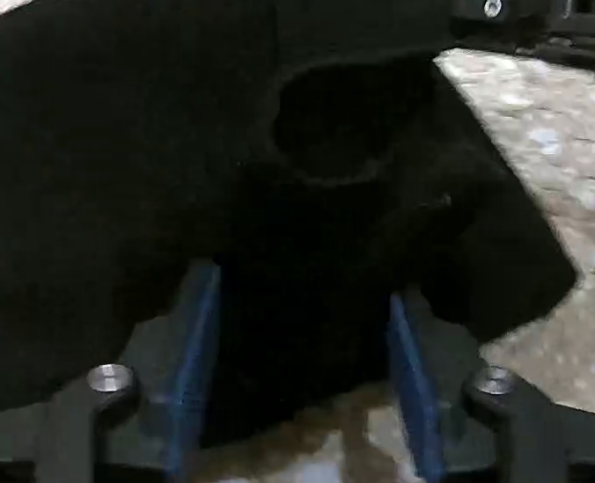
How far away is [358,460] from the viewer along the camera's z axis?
152 mm

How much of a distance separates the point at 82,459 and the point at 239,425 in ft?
0.287

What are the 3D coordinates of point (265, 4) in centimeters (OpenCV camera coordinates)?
(-0.9, -6.3, 13.5)

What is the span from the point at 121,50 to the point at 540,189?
0.181m

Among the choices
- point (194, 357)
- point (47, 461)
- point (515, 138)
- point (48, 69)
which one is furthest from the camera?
point (515, 138)

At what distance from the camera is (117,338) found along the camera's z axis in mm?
128

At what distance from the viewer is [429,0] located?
0.139 meters

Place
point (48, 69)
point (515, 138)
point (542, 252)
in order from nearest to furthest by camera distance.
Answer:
point (48, 69) → point (542, 252) → point (515, 138)

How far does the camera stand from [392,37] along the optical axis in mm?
137

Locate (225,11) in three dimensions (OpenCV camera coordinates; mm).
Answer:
(-19, -60, 133)

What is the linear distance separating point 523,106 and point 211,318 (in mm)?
213

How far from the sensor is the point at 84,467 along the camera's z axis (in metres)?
0.063

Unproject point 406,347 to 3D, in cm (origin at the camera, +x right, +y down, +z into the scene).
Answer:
(2.0, 2.0, 9.7)

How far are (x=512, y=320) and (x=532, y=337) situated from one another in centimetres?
2.7

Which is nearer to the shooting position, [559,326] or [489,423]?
[489,423]

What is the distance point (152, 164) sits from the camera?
0.133m

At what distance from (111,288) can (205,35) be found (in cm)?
6.9

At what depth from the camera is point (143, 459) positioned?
0.228ft

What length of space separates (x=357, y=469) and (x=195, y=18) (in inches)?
5.31

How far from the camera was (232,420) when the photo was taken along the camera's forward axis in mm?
146

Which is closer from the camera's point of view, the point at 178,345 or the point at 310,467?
the point at 178,345

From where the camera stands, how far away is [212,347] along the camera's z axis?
0.348 feet

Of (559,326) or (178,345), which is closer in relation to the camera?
(178,345)
